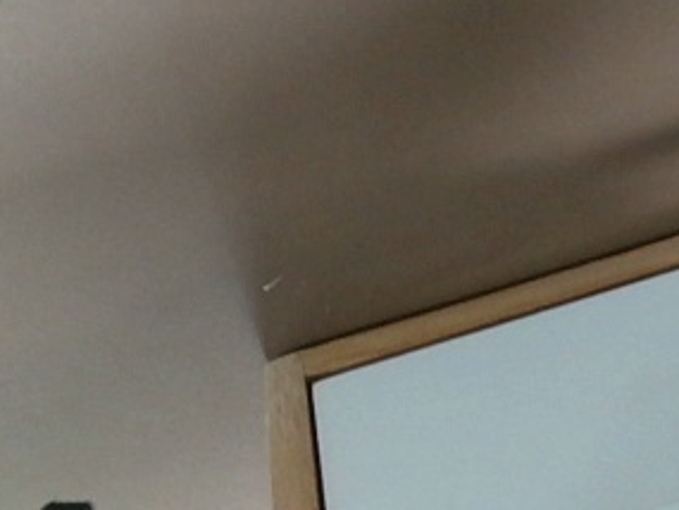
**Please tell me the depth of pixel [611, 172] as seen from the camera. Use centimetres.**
Close to 25.1 centimetres.

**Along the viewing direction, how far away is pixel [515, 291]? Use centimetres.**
Maybe 26.3 centimetres.

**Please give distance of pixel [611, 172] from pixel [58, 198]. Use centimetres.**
Around 14.6 centimetres, point to point.

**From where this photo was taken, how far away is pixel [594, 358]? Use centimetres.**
Approximately 23.2 centimetres.

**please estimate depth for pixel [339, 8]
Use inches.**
Estimated at 8.5 inches.

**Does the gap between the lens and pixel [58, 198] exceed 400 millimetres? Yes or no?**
No.

